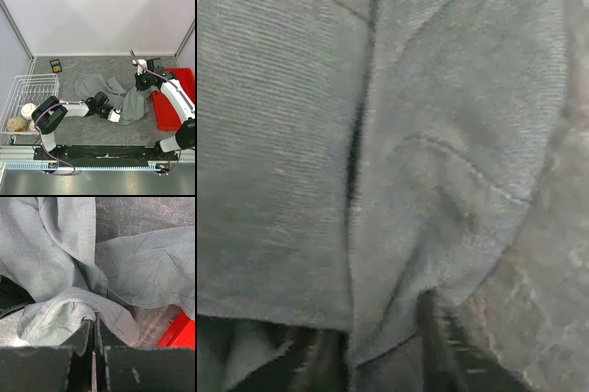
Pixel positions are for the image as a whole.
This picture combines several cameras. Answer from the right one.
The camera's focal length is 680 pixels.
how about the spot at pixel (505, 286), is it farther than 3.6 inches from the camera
Yes
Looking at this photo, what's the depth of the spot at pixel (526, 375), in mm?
Approximately 145 millimeters
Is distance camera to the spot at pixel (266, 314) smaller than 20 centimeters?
Yes
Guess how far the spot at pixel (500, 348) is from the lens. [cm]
Approximately 14.7 centimeters
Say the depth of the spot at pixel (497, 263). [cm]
Approximately 14.8 centimeters
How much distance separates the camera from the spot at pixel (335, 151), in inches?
Approximately 4.7 inches
